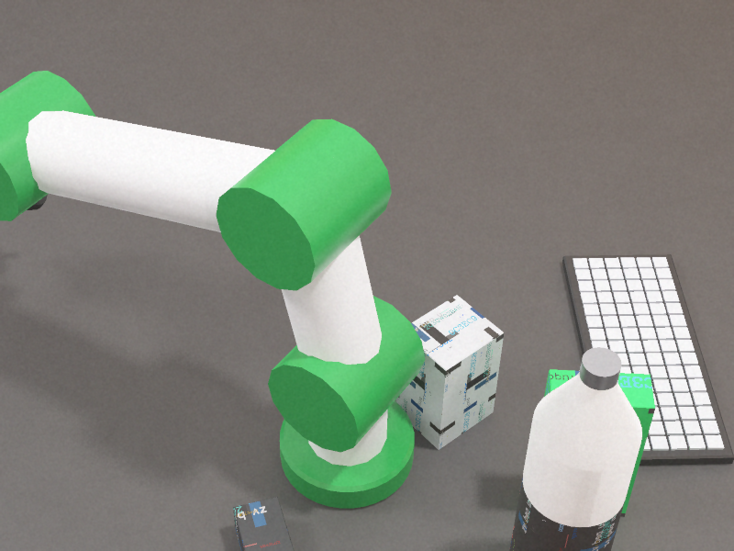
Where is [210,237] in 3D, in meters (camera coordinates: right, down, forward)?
(-0.191, -0.046, 1.471)

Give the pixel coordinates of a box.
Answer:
[453,372]

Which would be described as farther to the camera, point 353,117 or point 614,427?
point 353,117

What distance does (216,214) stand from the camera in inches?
40.15

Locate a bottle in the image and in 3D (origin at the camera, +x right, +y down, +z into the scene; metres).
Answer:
(578, 462), at (0.165, 0.146, 0.943)

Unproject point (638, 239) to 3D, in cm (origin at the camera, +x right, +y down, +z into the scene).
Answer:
(33.3, -4.4, 148.0)

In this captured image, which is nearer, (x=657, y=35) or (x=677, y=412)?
(x=677, y=412)

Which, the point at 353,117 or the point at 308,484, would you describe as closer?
the point at 308,484

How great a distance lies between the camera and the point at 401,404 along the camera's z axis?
1.264 meters

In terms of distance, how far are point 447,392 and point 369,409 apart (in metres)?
0.116

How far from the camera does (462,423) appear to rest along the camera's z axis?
4.093 ft

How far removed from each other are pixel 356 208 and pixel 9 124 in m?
0.349

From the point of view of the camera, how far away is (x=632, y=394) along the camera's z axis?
1082mm

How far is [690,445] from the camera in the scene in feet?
4.043

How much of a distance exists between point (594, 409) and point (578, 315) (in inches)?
17.58

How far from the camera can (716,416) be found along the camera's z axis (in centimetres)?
126.4

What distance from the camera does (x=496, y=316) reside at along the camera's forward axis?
1.383 m

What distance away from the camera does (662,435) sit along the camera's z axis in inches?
49.01

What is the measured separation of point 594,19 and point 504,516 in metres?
0.921
